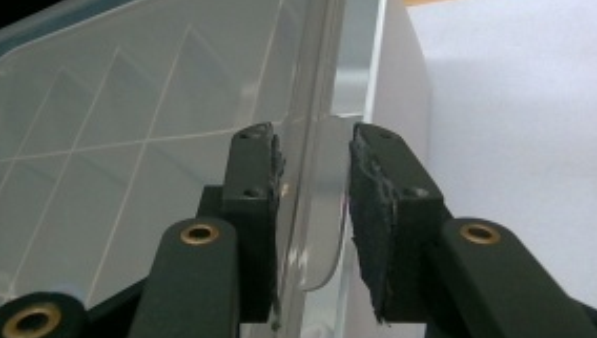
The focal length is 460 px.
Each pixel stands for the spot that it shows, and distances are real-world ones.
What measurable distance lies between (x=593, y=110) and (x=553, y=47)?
0.036 m

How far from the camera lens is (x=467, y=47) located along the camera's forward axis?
0.219 meters

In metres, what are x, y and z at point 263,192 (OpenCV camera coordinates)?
(-0.006, 0.004, 0.076)

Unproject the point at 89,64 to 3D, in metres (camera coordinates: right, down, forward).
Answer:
(-0.119, -0.060, 0.251)

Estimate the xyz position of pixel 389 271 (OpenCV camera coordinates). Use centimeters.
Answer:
(1.5, 1.7, 7.6)

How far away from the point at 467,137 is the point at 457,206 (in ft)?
0.105

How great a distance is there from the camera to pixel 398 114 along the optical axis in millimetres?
156

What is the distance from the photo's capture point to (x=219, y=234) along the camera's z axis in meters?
0.069

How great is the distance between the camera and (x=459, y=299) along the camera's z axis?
0.063 metres

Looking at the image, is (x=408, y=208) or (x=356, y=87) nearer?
(x=408, y=208)

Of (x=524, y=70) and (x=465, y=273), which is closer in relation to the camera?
(x=465, y=273)

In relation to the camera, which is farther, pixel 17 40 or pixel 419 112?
pixel 17 40

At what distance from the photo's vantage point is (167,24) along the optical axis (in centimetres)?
22.5

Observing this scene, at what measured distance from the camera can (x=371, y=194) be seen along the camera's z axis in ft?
0.276

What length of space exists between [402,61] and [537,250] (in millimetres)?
82

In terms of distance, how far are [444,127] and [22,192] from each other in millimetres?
222

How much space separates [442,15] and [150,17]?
0.152m

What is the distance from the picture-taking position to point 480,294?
5.9 cm

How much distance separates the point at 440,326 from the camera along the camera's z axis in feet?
0.234

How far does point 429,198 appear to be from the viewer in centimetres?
7.2

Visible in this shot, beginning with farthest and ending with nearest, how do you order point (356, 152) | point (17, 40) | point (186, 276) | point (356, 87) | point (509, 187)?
point (17, 40)
point (356, 87)
point (509, 187)
point (356, 152)
point (186, 276)

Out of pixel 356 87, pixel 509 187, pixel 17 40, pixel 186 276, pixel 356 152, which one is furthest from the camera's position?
pixel 17 40

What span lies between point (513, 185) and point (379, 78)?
3.50 inches
